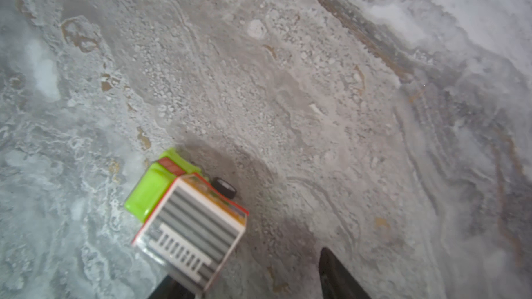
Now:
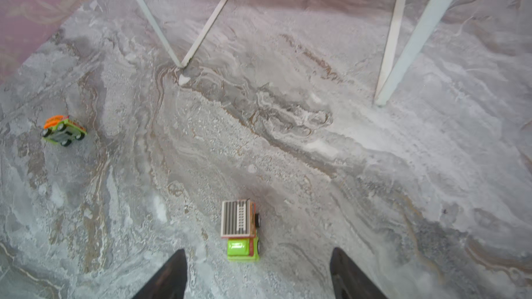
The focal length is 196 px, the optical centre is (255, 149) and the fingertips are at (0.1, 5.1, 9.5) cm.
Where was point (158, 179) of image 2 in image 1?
[38, 4]
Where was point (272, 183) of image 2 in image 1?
[293, 68]
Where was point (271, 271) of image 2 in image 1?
[268, 221]
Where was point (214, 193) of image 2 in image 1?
[171, 63]
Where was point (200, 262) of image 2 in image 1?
[132, 188]
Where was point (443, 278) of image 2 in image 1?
[521, 260]
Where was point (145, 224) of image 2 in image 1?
[6, 95]
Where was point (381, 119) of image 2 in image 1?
out of view
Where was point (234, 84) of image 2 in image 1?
out of view
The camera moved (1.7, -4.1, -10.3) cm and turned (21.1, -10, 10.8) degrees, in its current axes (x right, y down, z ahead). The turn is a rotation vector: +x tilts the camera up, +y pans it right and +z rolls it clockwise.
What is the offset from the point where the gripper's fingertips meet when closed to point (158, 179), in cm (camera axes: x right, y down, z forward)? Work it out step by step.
In image 1: (38, 4)
Lens distortion: small, but non-square pixels can throw off triangulation
Estimated depth ≈ 24.2 cm
Right of the camera ≈ -12.0 cm
Down from the camera ≈ 3.5 cm
From the fingertips = (right, down, depth) − fingertips = (-12.0, 3.5, 24.2) − (0.1, 5.1, 9.5) = (-12.1, -1.6, 14.7) cm
Is that point where the fingertips would close? no
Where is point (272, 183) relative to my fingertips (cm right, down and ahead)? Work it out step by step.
In image 1: (293, 68)
Lens distortion: small, but non-square pixels can throw off triangulation
Estimated depth ≈ 21.5 cm
Right of the camera ≈ 1.9 cm
Down from the camera ≈ 3.5 cm
From the fingertips = (right, down, depth) − fingertips = (1.9, 3.5, 21.5) − (0.1, 5.1, 9.5) = (1.8, -1.6, 12.0) cm
Is that point where the fingertips would close? no
